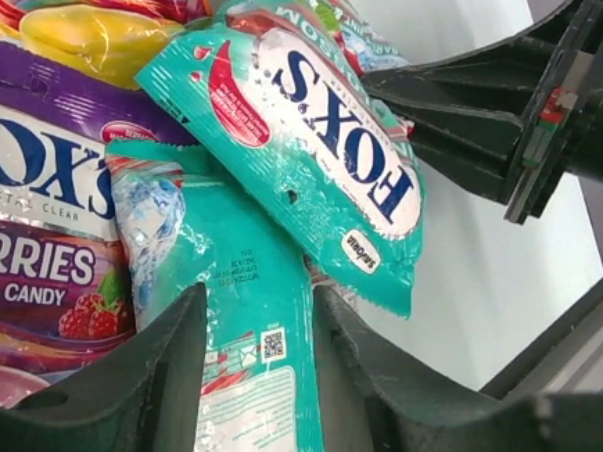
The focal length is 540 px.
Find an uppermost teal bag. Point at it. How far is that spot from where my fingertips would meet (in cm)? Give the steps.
Where the fingertips would meet: pixel (257, 300), depth ≈ 14.9 cm
Uppermost teal bag: pixel (261, 85), depth ≈ 18.3 cm
Ahead = object depth - fingertip depth = 18.3 - 14.9 = 3.4 cm
Right of the fingertips ≈ 0.1 cm
Down from the fingertips ≈ -6.9 cm
Straight-line distance = √(ahead² + right² + down²) = √(3.4² + 0.1² + (-6.9)²) = 7.7 cm
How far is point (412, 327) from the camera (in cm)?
31.1
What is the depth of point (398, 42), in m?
0.335
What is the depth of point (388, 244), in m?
0.212
